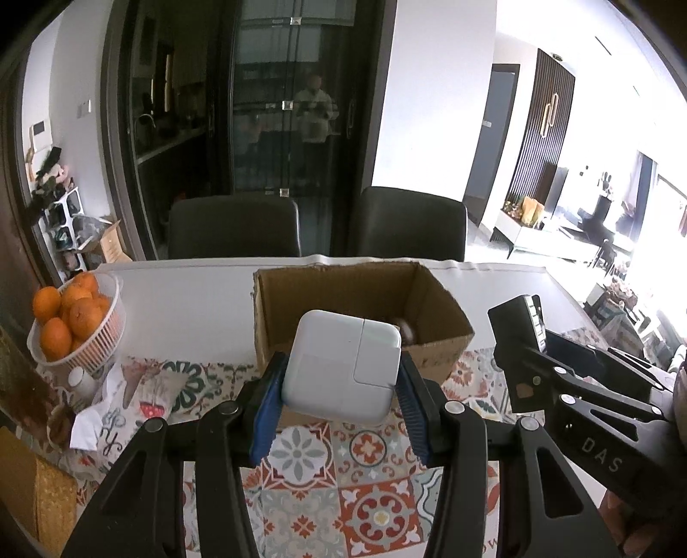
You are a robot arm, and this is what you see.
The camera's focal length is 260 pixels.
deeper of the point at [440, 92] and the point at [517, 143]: The point at [517, 143]
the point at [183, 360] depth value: 1.2 ft
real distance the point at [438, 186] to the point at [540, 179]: 6.2 ft
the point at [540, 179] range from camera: 6.9 ft
